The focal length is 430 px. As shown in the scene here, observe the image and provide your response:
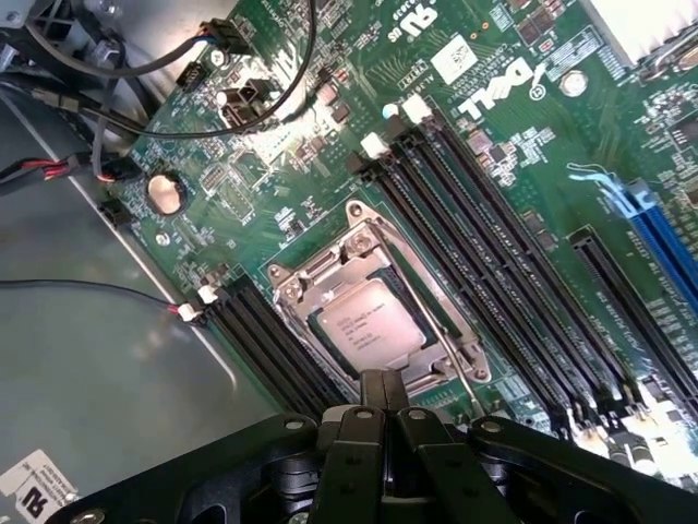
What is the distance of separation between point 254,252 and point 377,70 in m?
0.106

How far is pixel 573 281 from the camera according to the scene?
0.559 feet

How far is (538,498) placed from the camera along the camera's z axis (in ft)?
0.302

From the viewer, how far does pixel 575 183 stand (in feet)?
0.516

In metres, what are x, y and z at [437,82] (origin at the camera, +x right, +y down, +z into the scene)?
(0.034, -0.070, 0.161)

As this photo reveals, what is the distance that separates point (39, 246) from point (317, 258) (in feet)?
0.439

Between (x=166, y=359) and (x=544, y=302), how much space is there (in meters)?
0.186

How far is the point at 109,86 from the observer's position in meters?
0.192

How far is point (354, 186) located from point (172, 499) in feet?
0.458

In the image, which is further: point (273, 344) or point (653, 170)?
point (273, 344)

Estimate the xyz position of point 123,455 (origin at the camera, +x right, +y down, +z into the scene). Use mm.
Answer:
(-98, 82, 185)

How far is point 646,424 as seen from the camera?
163 millimetres

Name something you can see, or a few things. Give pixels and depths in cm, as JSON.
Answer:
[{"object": "cpu", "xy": [366, 324], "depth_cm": 20.2}, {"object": "coin battery", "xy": [167, 191], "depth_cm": 21.8}, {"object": "green motherboard", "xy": [514, 142], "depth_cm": 15.9}]

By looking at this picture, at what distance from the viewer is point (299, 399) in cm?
24.1

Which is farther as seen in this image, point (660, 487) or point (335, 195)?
point (335, 195)

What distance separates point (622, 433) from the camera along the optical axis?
16.7cm

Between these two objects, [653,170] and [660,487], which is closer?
[660,487]

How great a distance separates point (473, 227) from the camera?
0.171 metres
